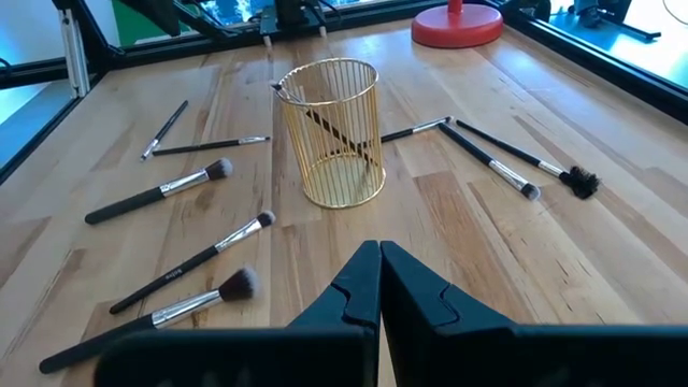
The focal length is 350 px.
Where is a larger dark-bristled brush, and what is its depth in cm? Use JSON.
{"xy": [582, 181], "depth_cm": 29.1}
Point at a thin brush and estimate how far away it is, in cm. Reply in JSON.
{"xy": [263, 219], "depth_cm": 30.3}
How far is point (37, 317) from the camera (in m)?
0.259
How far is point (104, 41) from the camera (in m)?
0.653
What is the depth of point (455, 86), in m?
0.461
